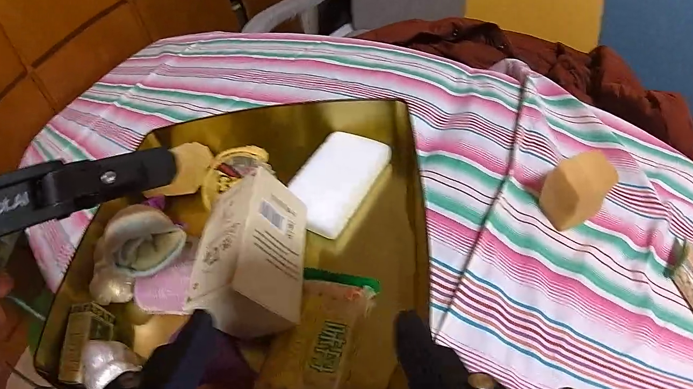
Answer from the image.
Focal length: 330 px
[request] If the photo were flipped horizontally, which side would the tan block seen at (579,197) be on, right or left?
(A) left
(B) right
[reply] A
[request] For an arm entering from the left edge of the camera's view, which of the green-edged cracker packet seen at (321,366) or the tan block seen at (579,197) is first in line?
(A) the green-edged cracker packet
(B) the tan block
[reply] A
